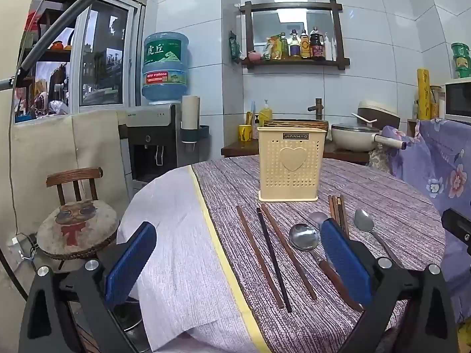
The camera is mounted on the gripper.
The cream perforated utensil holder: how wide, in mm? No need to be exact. Maybe 129 millimetres.
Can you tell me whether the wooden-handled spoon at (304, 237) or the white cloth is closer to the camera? Looks like the wooden-handled spoon.
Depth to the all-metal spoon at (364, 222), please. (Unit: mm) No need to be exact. It's 294 millimetres away.
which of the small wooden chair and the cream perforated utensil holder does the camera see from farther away The small wooden chair, I'd say.
